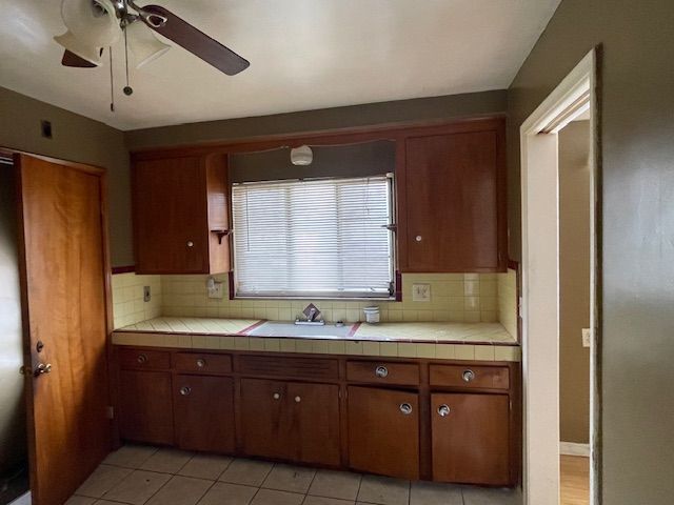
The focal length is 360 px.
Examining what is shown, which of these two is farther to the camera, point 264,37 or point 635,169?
point 264,37

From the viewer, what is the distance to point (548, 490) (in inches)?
74.2

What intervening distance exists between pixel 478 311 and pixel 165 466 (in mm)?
2374

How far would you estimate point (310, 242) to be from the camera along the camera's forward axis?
2.90 m

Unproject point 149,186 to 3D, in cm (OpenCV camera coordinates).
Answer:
(-141, -50, 274)

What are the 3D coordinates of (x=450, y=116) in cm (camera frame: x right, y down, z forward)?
(68, -82, 220)

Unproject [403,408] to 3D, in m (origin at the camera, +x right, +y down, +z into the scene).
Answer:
(0.39, 0.92, 2.14)

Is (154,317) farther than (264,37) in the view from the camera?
Yes

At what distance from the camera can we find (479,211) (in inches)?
88.3

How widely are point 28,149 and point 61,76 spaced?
1.67 ft

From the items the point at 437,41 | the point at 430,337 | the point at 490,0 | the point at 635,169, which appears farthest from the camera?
the point at 430,337

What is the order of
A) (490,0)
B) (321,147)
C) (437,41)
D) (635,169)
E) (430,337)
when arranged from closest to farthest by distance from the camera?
(635,169) → (490,0) → (437,41) → (430,337) → (321,147)

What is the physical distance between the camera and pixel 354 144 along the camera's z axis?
2.66 meters

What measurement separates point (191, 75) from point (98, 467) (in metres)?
2.55

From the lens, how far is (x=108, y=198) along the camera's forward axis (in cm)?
257

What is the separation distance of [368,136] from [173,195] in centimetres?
149

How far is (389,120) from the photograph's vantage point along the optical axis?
7.50ft

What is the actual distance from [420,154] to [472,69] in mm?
549

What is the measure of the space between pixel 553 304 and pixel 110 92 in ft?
8.68

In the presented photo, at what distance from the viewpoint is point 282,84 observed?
79.1 inches

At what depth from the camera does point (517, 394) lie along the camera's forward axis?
2.05 meters

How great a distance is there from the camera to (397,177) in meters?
2.35

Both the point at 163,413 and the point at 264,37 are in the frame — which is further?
the point at 163,413
